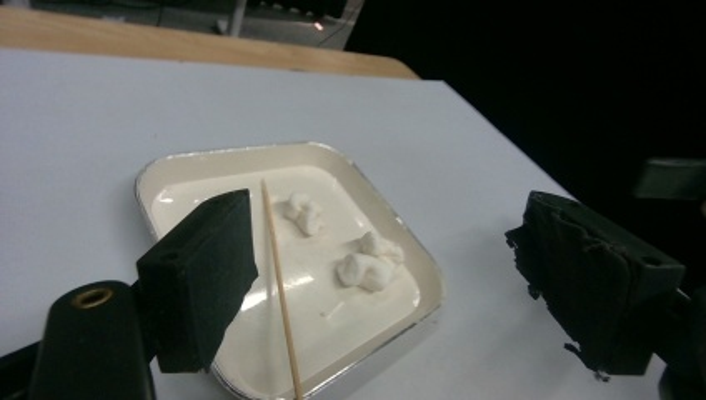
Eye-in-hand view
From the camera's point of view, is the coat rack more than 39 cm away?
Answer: Not visible.
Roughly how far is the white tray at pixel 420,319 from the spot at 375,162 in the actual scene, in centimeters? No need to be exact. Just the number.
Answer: 16
